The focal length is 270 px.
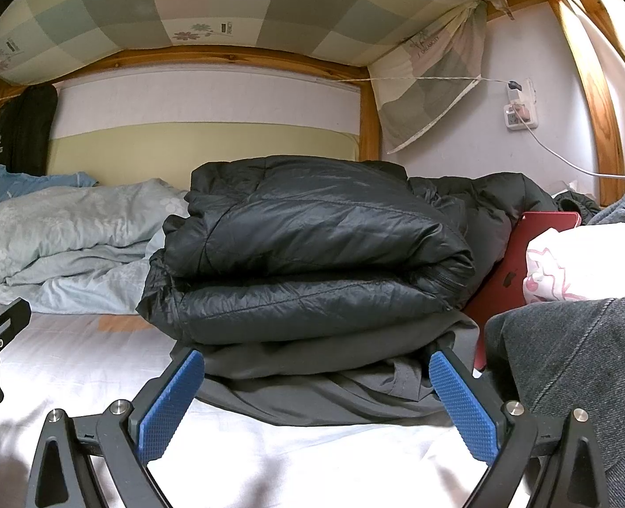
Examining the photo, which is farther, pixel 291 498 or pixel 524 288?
pixel 524 288

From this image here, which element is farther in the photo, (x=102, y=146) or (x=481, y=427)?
(x=102, y=146)

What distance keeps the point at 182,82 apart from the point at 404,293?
1.17m

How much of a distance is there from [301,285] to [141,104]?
3.697ft

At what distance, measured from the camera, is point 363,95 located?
1.11m

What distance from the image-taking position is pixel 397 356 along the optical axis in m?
0.18

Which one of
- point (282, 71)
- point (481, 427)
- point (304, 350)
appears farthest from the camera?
point (282, 71)

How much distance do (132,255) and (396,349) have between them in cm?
66.9

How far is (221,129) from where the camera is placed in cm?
95.3

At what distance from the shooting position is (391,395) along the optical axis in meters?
0.17

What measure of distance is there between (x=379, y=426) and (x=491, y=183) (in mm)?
419

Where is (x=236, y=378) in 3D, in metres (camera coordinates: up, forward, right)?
(-0.104, 0.204, -0.064)

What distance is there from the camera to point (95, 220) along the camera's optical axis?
1.761ft

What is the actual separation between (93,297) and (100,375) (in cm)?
23.0

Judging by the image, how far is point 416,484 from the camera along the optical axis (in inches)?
4.51

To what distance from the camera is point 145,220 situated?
24.13 inches

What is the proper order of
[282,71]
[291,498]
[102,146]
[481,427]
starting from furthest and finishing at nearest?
1. [282,71]
2. [102,146]
3. [291,498]
4. [481,427]

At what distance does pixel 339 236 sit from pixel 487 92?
0.81 m

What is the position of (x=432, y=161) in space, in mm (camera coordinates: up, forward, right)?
(333, 852, 420)

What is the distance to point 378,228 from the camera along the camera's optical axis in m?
0.15

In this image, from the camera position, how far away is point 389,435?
164mm

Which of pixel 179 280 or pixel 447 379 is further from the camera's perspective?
pixel 179 280

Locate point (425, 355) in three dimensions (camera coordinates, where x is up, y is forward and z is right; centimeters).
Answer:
(-7.4, 17.8, 8.3)
